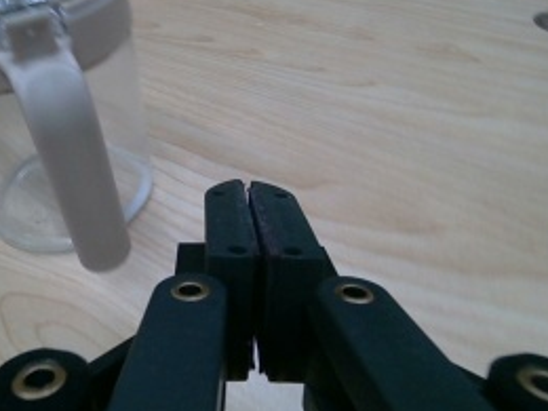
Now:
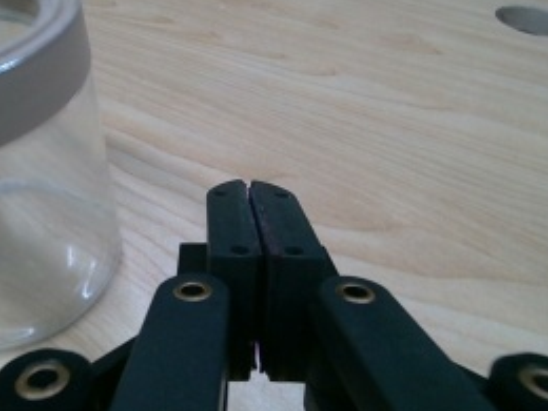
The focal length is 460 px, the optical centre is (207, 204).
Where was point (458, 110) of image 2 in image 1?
[498, 116]
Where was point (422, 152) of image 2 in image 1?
[463, 157]
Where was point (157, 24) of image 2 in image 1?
[199, 43]
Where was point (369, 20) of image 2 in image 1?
[405, 31]
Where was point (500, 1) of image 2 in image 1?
[538, 6]
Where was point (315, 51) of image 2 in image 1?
[352, 63]
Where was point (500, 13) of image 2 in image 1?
[539, 19]
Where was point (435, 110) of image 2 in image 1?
[474, 116]
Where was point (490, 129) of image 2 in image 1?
[531, 133]
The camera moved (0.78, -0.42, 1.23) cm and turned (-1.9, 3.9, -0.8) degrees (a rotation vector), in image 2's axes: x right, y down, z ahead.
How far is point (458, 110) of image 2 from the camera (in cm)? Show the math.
Same point in image 1: (498, 116)
Lens distortion: small
With the camera's turn undone = (498, 116) rotated by (1.9, -3.9, 0.8) degrees = (459, 108)
Shift in y = 108 − 110 = -2 px, too small to triangulate
Depth by eye ≈ 24.2 cm
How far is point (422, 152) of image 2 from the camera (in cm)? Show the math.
Same point in image 1: (463, 157)
Lens distortion: small
With the camera's turn undone = (463, 157) rotated by (1.9, -3.9, 0.8) degrees = (425, 147)
Shift in y = 147 − 152 = -5 px, too small to triangulate
Depth by eye ≈ 21.7 cm
